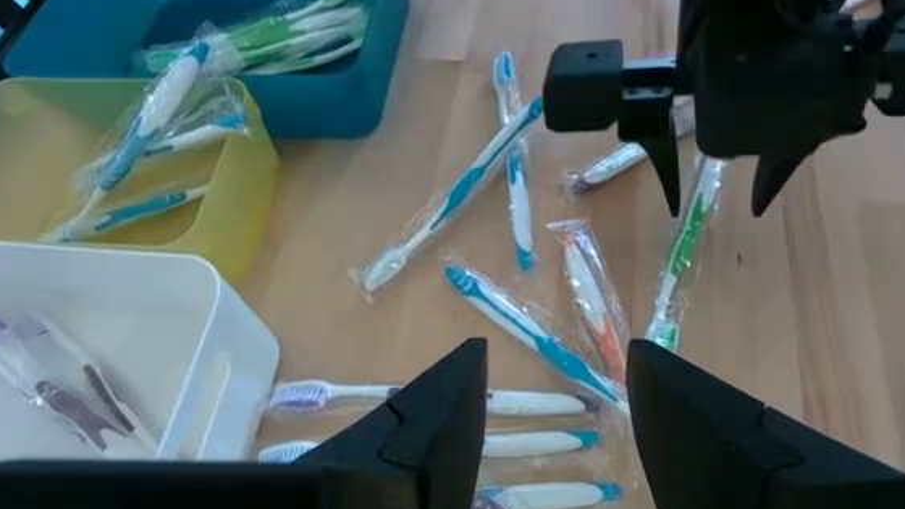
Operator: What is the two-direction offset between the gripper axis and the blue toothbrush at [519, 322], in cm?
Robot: left: 0.4 and down: 7.9
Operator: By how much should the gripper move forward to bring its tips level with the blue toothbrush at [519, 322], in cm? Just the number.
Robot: 18.3
